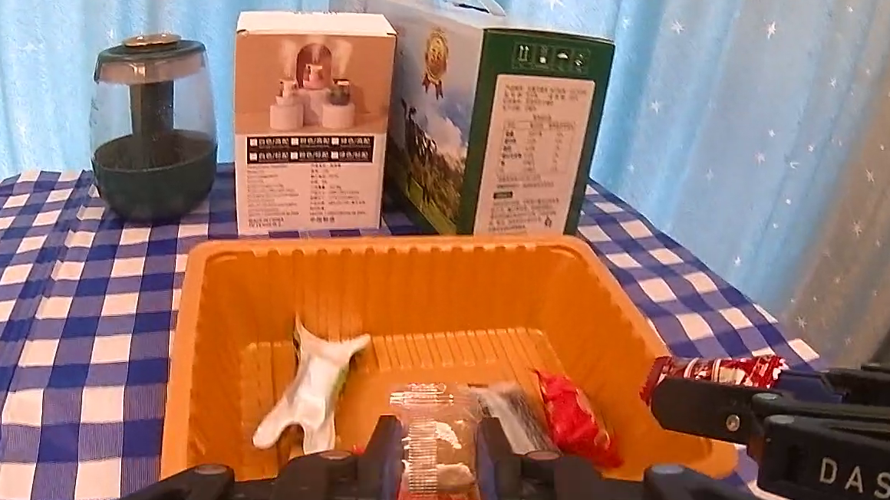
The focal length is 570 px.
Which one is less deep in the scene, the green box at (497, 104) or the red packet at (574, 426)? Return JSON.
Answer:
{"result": "red packet"}
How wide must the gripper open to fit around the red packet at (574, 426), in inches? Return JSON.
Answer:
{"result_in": 1.1}
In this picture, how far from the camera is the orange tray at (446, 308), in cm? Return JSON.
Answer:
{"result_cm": 39.8}
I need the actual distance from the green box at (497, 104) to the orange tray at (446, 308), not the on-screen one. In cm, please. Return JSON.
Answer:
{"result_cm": 16.0}
